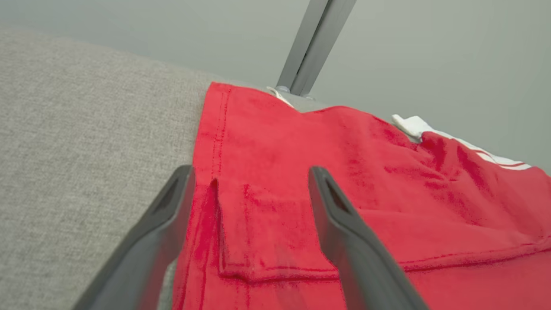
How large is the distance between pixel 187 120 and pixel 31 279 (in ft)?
0.420

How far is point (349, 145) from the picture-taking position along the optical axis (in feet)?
0.760

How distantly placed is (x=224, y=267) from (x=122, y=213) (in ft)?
0.177

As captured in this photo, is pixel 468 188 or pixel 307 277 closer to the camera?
pixel 307 277

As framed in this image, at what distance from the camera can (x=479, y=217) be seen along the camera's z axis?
8.77 inches

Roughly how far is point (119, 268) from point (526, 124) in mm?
969

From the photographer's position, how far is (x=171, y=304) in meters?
0.104

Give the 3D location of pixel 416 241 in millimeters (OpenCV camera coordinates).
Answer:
(80, 49, 170)

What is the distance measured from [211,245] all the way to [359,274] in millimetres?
70

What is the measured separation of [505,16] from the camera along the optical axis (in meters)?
0.572

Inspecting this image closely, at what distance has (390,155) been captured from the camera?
238 millimetres

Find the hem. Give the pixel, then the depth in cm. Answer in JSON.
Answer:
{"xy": [243, 234], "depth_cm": 12.7}

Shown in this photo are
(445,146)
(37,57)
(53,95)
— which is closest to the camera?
(53,95)

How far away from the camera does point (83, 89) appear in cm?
18.1

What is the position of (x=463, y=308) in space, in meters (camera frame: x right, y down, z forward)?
(0.097, 0.080, 0.155)

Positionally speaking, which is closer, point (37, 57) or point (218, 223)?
point (218, 223)

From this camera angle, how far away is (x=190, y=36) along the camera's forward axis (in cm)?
50.4

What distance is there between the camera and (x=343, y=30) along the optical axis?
21.59 inches
